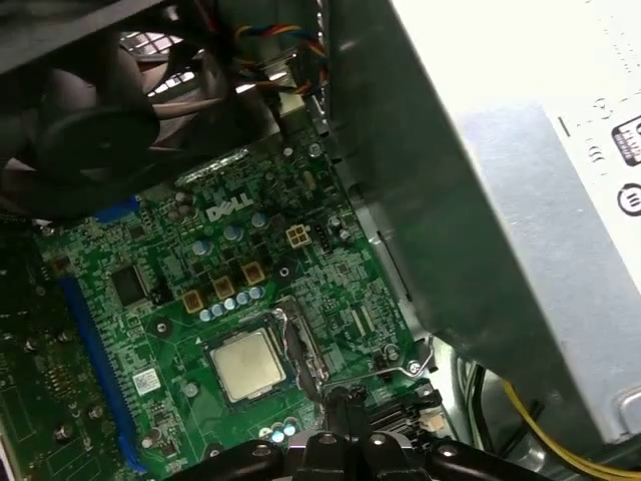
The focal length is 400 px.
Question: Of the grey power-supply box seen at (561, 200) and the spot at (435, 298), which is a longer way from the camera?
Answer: spot at (435, 298)

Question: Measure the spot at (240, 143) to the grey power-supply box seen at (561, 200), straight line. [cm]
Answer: 12.6

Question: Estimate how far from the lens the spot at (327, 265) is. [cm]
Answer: 22.1

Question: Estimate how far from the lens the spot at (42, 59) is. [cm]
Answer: 8.4

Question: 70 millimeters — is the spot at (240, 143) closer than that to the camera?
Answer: no

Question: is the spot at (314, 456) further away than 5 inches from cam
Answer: no

